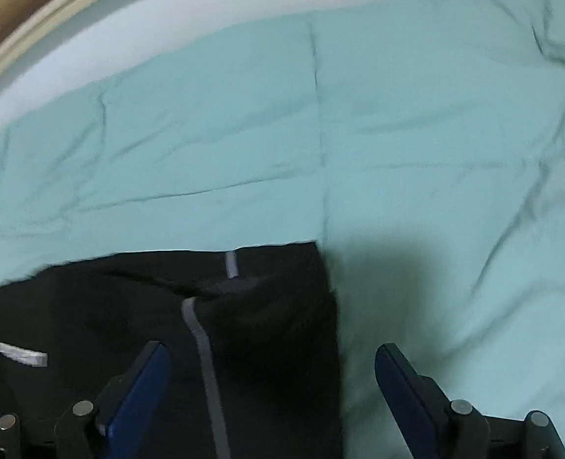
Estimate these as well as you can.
**Need to know if the surface at <491, 219> is further from the camera than the surface at <386, 66>.**
Nope

**What's the camera depth reading for the surface at <255, 365>? Roughly is fine.**
8 inches

**depth of the surface at <332, 203>
Roughly is fine.**
12 inches

**does the surface at <303, 326> sit further than 4 inches away from the lens**
Yep

